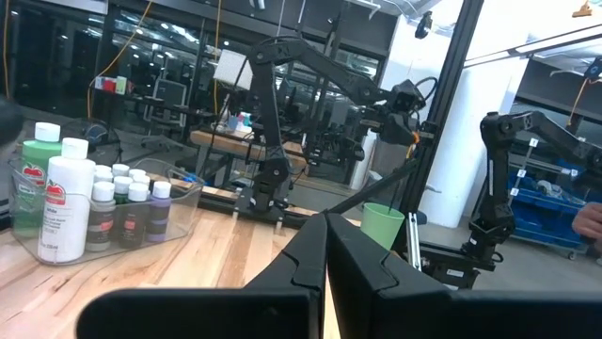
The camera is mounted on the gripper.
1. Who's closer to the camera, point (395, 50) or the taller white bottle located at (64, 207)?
The taller white bottle located at (64, 207).
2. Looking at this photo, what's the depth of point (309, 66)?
690 mm.
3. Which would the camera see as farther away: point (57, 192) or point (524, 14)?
Point (524, 14).
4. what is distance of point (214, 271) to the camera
483 mm.
